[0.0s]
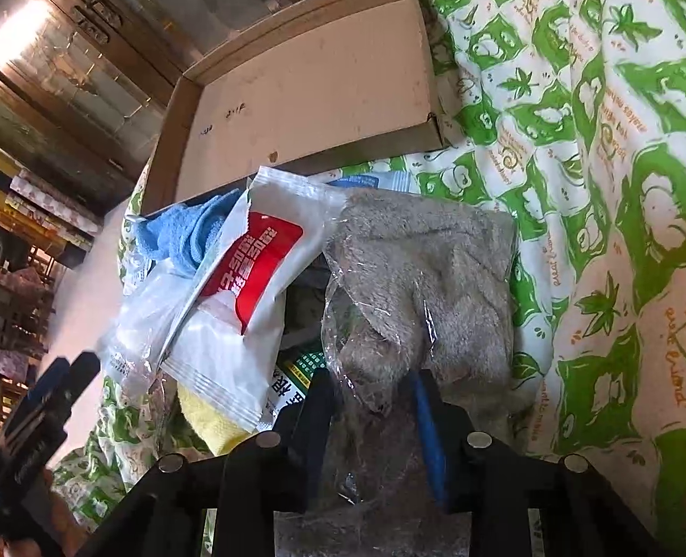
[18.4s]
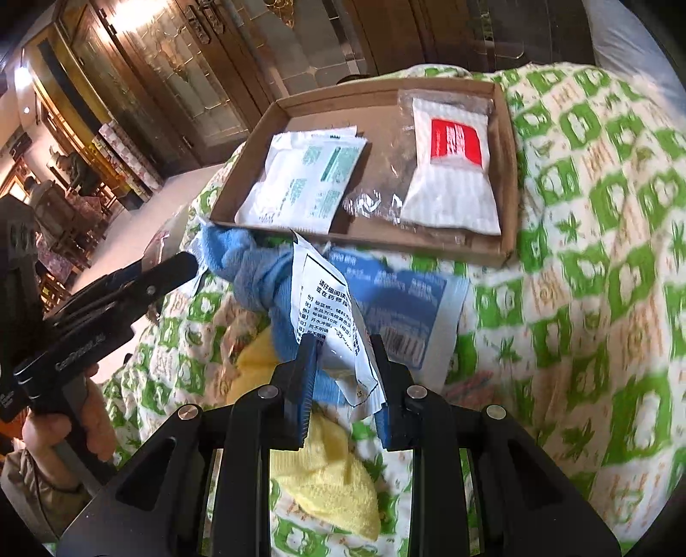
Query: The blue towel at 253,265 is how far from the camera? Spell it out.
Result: Twenty centimetres.
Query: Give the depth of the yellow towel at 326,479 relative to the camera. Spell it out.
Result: Thirteen centimetres.
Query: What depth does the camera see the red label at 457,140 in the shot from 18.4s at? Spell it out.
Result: Seventeen centimetres.
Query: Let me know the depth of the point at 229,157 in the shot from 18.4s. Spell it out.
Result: One hundred fifty-three centimetres.
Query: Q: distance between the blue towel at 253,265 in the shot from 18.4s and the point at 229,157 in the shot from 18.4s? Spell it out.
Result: One hundred seventy-one centimetres.
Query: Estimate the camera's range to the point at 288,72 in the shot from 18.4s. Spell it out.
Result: Eighty-eight centimetres.
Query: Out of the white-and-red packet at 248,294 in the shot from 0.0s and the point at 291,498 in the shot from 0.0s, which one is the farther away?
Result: The white-and-red packet at 248,294 in the shot from 0.0s.
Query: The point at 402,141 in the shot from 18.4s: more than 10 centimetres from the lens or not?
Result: Yep.
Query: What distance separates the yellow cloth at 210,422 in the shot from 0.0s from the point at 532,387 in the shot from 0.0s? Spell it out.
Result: Sixteen centimetres.
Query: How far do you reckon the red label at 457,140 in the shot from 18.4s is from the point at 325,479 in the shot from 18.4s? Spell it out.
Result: Twenty-five centimetres.
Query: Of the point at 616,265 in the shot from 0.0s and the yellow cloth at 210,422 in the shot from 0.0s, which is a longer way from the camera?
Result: The yellow cloth at 210,422 in the shot from 0.0s.
